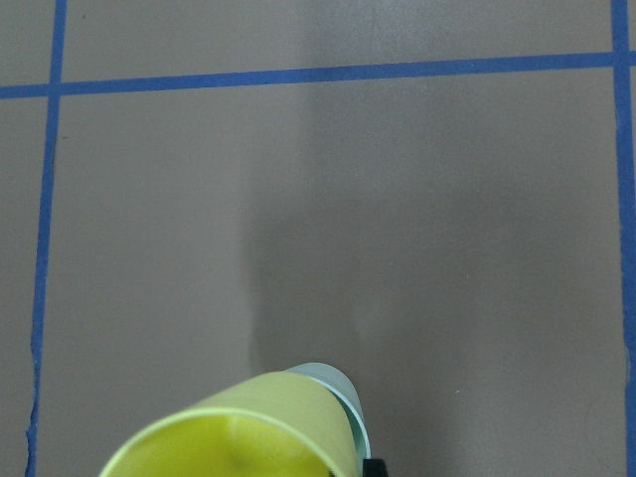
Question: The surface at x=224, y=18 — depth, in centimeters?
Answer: 33.9 centimeters.

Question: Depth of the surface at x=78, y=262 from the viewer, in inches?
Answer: 13.4 inches.

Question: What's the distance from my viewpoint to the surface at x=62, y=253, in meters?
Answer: 0.343 meters.

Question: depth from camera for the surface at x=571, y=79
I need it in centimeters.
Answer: 30.1 centimeters.

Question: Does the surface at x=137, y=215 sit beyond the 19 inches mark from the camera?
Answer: No.

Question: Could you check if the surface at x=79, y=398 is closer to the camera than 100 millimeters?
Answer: No.

